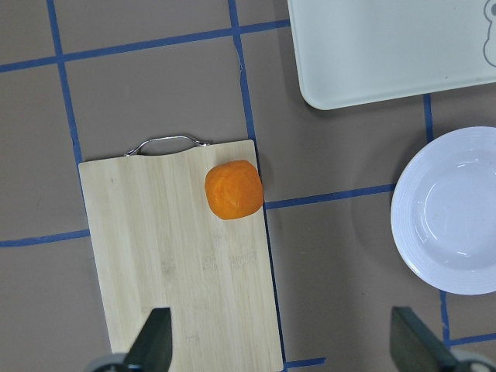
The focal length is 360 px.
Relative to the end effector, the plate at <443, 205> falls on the right.
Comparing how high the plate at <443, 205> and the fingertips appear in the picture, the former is higher.
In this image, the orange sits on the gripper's left.
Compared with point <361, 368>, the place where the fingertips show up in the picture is higher.
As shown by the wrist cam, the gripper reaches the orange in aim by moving up.
